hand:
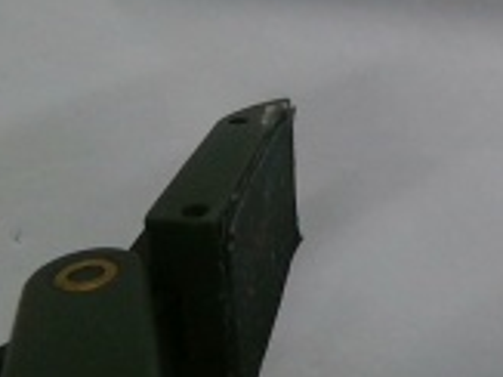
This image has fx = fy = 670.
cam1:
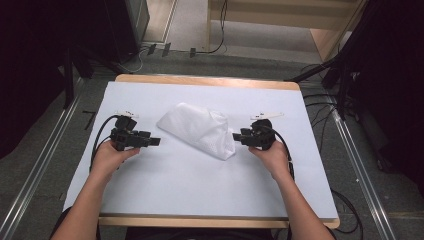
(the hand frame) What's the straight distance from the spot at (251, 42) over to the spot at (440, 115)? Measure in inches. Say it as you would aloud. two inches
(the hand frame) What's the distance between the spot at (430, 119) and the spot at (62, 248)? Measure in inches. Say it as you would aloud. three inches
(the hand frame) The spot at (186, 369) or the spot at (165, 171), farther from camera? the spot at (165, 171)
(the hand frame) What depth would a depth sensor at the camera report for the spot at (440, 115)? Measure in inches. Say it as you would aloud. six inches
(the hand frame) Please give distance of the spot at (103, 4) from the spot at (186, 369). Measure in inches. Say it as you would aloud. four inches
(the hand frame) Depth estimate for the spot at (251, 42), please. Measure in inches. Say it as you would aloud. six inches
